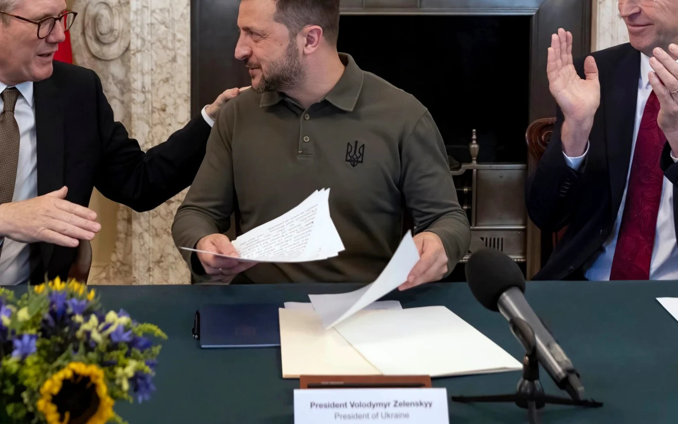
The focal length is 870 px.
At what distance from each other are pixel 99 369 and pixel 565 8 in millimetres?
3445

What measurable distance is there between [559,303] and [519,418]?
0.51 m

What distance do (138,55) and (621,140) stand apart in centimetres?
217

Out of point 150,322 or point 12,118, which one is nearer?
point 150,322

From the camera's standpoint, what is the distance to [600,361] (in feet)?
4.29

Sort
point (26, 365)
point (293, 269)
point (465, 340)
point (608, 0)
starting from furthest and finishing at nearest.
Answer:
point (608, 0) > point (293, 269) > point (465, 340) > point (26, 365)

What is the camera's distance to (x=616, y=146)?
84.3 inches

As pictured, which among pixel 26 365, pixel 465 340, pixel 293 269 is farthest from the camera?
pixel 293 269

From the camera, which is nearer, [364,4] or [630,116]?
[630,116]

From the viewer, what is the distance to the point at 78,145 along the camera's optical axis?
2143 mm

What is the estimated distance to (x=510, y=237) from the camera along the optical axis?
3.98m

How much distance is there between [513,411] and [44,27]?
4.73 feet

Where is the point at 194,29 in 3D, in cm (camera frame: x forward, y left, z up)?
(370, 62, 78)

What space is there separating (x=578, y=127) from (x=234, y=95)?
2.76ft

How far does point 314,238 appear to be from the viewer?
59.5 inches

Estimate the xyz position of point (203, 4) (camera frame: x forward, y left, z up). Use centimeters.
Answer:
(369, 58, 89)

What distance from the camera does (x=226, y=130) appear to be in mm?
2080

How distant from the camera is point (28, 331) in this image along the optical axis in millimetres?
685

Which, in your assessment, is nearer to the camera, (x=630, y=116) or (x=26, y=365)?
(x=26, y=365)

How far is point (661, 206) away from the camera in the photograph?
2.12 metres

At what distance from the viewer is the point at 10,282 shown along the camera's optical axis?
80.0 inches

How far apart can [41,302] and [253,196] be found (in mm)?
1321

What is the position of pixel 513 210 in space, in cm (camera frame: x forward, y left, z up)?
(399, -79, 1)
